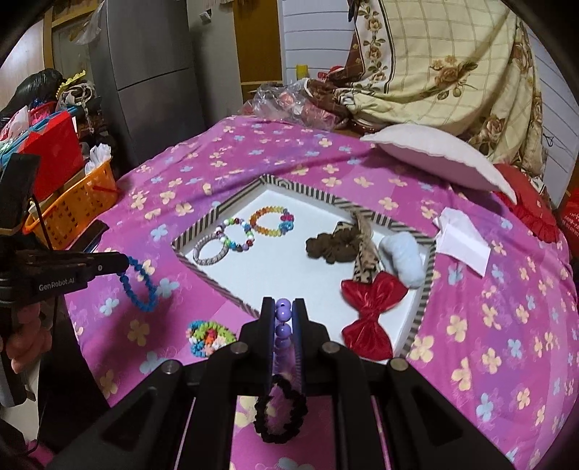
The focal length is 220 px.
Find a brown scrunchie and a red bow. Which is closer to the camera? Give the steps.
Brown scrunchie: at (340, 247), depth ≈ 30.0 cm
Red bow: at (366, 338), depth ≈ 20.9 cm
Depths: 20.9 < 30.0
Answer: red bow
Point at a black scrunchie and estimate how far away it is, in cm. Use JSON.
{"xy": [298, 411], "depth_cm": 17.3}
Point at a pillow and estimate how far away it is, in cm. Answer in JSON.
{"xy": [429, 149], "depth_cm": 37.7}
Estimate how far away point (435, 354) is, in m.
0.196
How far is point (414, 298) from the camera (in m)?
0.252
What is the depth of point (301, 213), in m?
0.380
